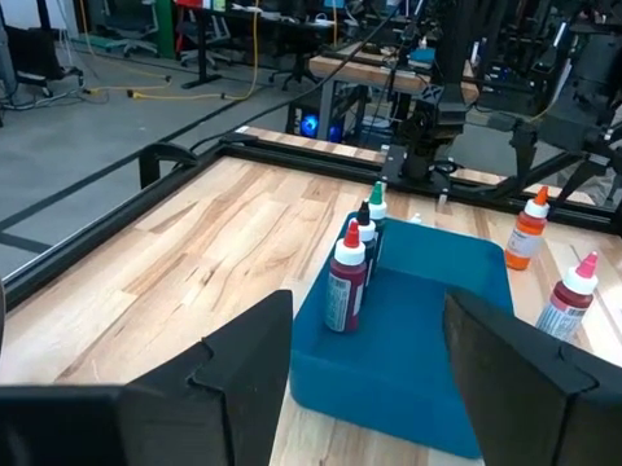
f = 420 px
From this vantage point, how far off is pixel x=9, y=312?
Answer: 412mm
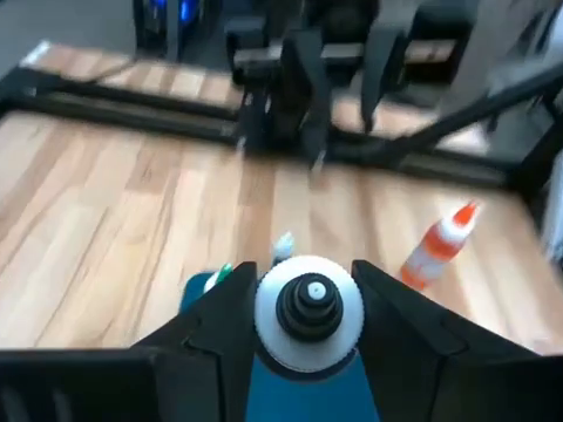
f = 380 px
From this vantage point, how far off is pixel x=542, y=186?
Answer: 552mm
